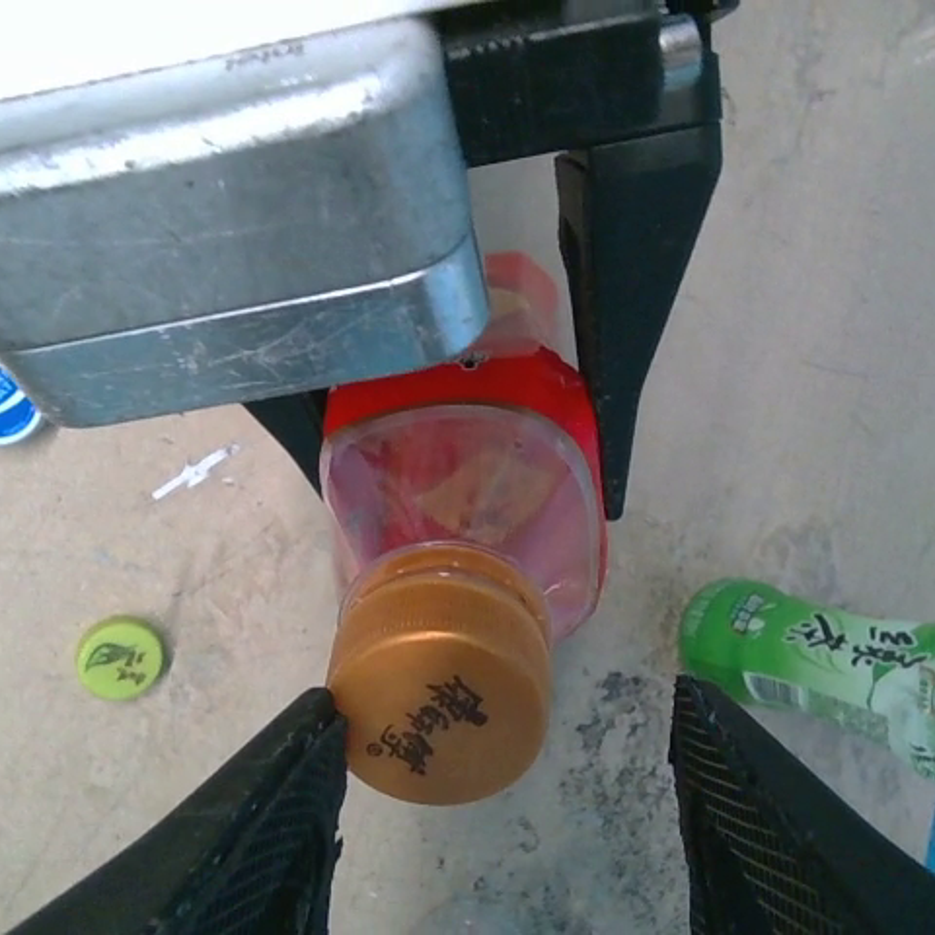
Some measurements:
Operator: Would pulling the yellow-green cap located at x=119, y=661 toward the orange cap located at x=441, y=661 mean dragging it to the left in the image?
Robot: no
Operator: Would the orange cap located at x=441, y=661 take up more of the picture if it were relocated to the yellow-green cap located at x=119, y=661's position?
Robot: no
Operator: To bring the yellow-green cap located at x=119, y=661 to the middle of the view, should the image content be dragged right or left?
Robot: right
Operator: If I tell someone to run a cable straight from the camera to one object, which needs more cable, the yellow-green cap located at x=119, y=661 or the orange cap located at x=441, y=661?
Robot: the yellow-green cap
